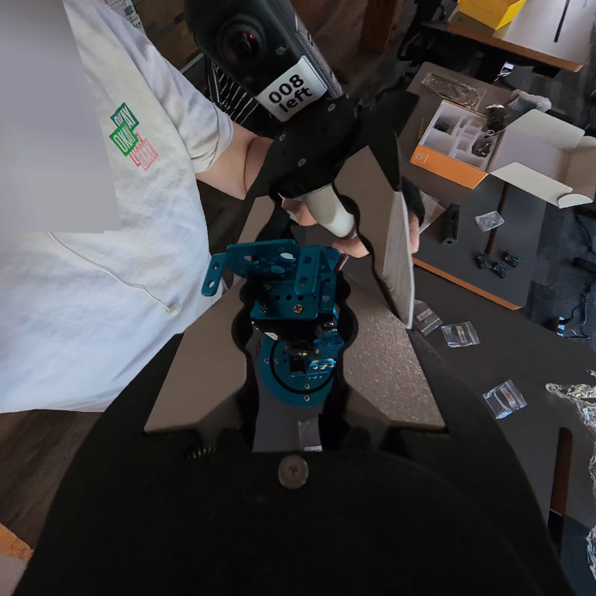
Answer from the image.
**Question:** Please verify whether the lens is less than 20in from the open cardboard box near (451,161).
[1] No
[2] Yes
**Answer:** 1

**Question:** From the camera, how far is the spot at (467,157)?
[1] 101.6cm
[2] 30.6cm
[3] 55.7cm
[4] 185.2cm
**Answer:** 1

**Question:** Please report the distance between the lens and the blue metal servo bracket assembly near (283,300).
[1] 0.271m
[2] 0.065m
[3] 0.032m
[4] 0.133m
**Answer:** 4

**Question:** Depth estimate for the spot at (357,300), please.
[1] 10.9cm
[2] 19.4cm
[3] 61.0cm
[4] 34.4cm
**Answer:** 1

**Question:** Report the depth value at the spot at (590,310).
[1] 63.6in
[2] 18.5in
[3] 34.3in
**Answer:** 1

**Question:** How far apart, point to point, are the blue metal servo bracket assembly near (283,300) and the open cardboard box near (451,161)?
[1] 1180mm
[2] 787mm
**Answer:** 1

